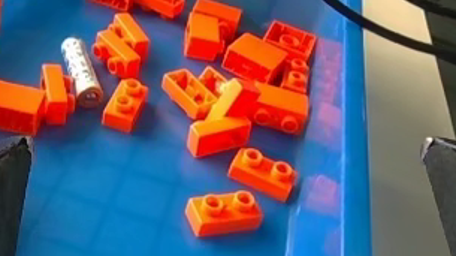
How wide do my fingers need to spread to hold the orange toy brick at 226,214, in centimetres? 1.7 cm
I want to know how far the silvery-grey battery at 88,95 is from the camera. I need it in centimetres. 29.8 cm
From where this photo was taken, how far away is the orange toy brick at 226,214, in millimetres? 252 mm
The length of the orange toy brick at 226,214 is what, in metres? 0.032 m
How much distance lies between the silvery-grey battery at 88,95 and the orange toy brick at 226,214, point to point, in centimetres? 9.6 cm
